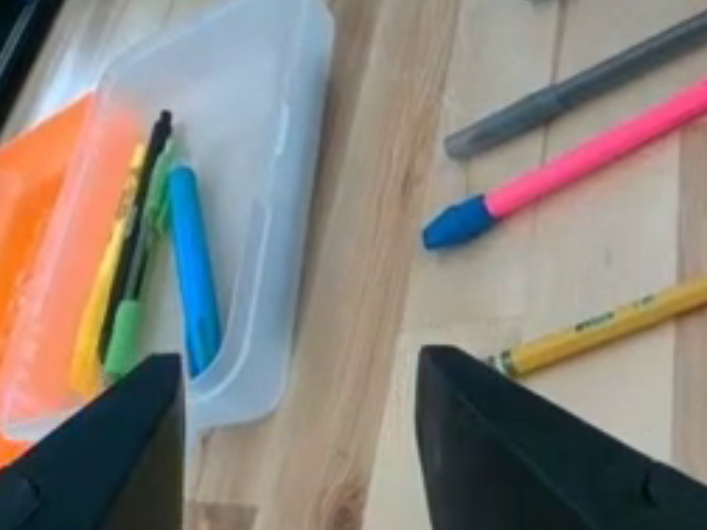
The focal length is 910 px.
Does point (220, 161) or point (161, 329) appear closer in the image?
point (161, 329)

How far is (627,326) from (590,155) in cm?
5.9

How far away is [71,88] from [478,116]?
0.366 m

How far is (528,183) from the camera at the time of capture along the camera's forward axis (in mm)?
292

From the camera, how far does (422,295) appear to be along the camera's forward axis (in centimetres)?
30.4

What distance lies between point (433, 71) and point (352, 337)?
116 mm

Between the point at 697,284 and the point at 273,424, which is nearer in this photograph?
the point at 697,284

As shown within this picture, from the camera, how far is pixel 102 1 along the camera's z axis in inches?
25.74

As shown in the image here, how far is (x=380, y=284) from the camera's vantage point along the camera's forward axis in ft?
1.048

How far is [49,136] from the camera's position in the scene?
1.674 ft

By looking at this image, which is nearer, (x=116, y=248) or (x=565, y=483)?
(x=565, y=483)

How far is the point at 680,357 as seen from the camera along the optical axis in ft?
0.790

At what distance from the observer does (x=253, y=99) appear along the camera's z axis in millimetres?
432

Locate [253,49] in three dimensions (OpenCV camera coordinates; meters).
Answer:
(-0.050, -0.106, 0.439)

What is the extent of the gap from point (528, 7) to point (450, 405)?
281 mm

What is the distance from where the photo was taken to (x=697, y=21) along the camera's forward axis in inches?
11.29

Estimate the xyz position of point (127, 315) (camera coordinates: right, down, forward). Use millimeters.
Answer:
(-97, 21, 379)

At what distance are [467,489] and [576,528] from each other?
0.021 metres

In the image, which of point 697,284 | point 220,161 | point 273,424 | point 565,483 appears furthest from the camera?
point 220,161

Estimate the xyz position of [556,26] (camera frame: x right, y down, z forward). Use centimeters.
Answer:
(7.1, -8.5, 33.3)

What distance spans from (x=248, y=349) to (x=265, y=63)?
19.0 cm

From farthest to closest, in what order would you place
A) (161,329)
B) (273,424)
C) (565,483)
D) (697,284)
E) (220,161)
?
(220,161) > (161,329) > (273,424) > (697,284) > (565,483)

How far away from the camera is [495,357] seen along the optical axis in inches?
10.81
